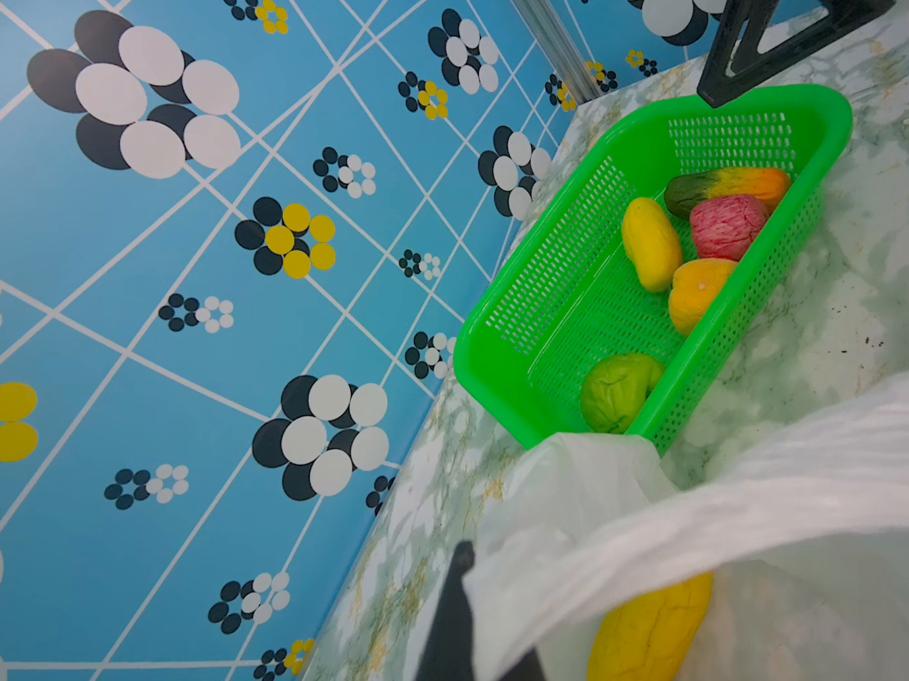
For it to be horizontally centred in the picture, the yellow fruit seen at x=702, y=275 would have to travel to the left.
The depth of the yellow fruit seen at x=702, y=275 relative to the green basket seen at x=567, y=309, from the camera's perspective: closer.
